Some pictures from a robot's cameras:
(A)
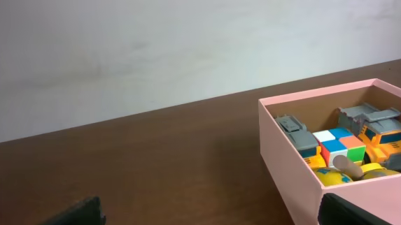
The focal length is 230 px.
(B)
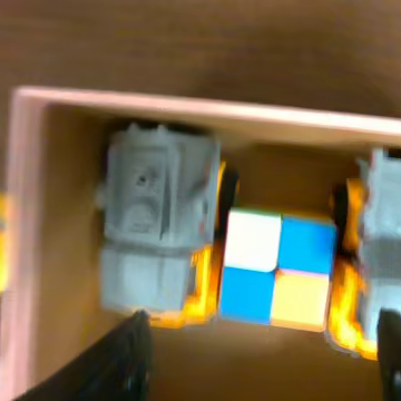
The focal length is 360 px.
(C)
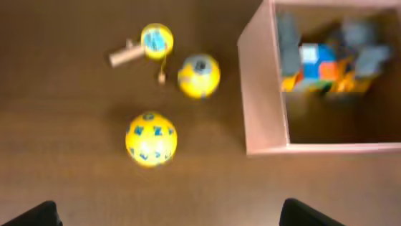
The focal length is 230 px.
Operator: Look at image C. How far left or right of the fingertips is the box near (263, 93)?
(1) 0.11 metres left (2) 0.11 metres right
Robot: 2
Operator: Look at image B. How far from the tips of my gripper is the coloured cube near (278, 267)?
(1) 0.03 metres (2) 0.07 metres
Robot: 2
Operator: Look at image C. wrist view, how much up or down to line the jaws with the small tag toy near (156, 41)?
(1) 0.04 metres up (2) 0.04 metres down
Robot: 1
